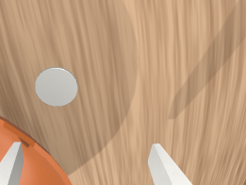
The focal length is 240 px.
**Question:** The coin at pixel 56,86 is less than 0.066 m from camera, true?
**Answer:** No.

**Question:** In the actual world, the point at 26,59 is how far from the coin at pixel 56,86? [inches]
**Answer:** 0.8 in.

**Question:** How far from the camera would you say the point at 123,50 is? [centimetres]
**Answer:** 11.8 cm.

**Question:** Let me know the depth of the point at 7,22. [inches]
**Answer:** 4.0 in.

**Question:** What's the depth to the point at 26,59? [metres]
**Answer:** 0.112 m.

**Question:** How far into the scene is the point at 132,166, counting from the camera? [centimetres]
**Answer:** 15.7 cm.

